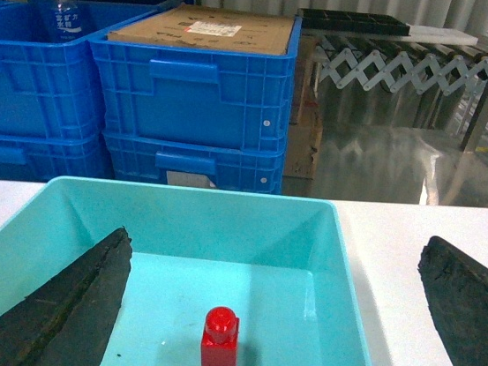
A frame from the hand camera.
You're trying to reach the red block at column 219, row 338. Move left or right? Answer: Going by the photo, left.
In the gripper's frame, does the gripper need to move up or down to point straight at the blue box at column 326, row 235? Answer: Shift down.
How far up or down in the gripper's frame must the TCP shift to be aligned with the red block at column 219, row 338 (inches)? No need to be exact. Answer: Go 8 in down.
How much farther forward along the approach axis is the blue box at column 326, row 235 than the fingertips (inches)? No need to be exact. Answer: Around 8 in forward.
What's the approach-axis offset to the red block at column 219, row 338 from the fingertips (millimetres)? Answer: Roughly 106 mm.
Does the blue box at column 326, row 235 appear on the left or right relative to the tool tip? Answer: Easy: right.
